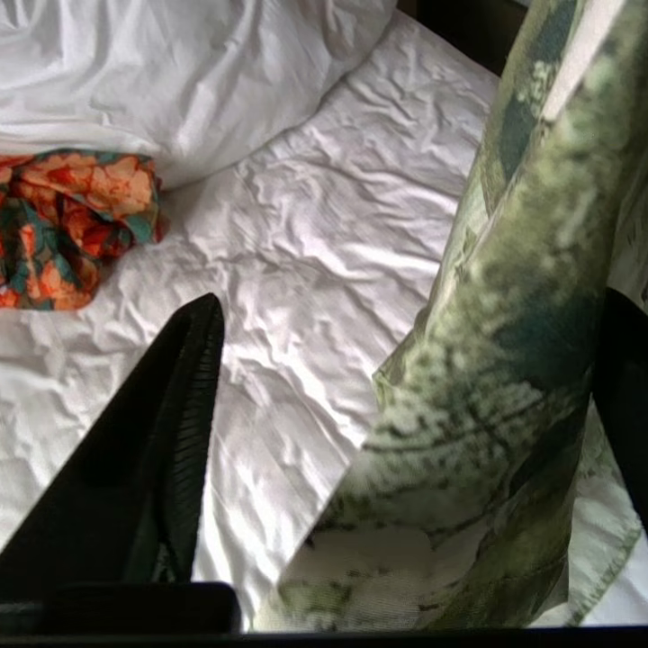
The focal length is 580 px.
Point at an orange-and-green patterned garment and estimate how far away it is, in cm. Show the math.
Location: (66, 203)
Opposite edges: (6, 156), (9, 307)
Apparent span = sqrt((9 - 6)^2 + (307 - 156)^2) = 151 px
Actual span ≈ 20.9 cm
Distance = focal length * actual span / apparent span = 580 * 20.9 / 151 = 80.3 cm
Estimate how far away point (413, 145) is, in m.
0.888
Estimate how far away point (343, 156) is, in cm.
89.3
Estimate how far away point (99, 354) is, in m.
0.743
